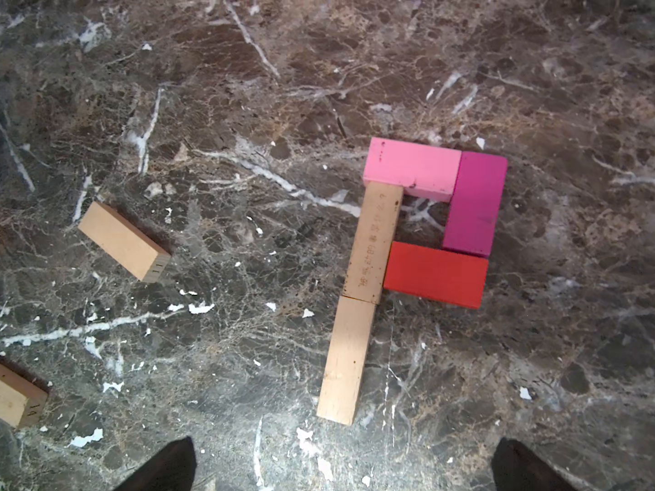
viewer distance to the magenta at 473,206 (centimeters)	19.4
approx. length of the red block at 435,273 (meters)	0.060
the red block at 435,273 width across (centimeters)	3.0
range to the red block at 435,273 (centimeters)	19.4
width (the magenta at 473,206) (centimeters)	3.0
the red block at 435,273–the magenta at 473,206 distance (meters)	0.046
